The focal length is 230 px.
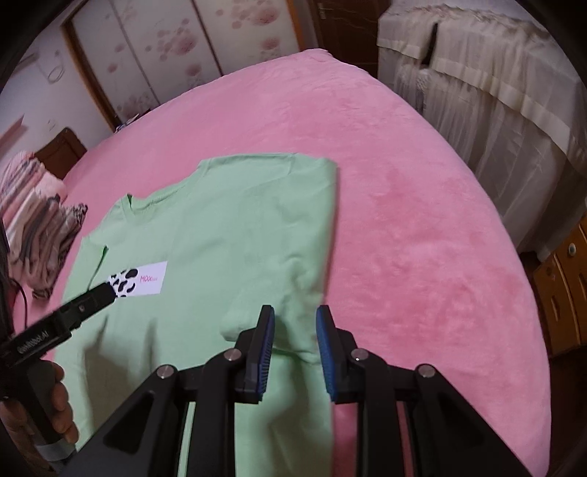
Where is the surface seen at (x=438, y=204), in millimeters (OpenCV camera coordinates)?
(131, -45, 172)

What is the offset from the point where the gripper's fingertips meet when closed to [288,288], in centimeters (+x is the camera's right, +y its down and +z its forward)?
(-0.5, -1.3, 1.8)

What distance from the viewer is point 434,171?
19.2 centimetres

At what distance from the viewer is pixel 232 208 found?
0.220 m

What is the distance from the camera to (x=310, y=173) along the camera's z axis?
0.709 ft

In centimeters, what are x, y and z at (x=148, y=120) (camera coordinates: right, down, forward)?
(-76.6, -69.4, 83.4)

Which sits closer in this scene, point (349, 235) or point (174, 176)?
point (349, 235)

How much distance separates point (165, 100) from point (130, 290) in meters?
2.182

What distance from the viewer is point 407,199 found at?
18.2cm

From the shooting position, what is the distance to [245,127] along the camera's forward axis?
33.4cm

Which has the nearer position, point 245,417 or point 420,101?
point 245,417

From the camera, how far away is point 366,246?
0.548 ft

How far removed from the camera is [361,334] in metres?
0.134

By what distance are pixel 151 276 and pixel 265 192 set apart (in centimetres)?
15.2

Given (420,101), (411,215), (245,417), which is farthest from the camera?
(420,101)

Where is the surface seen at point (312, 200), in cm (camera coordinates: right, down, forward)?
(1.6, -4.7, 19.7)

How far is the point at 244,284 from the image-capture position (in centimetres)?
16.9

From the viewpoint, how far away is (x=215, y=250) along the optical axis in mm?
198

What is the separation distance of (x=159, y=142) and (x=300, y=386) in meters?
0.637

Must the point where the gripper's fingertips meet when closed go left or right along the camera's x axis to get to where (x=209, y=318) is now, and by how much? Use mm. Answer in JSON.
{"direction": "left", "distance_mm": 69}

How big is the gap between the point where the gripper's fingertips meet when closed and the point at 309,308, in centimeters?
1.5

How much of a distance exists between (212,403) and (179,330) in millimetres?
136

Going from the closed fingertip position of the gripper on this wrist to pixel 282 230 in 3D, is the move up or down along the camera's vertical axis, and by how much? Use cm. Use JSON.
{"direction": "up", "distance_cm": 5.6}

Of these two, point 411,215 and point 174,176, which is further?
point 174,176

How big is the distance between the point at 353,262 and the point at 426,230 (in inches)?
2.73

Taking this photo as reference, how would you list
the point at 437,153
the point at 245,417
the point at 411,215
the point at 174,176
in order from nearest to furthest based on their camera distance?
the point at 245,417 → the point at 411,215 → the point at 437,153 → the point at 174,176

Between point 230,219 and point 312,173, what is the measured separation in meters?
0.093
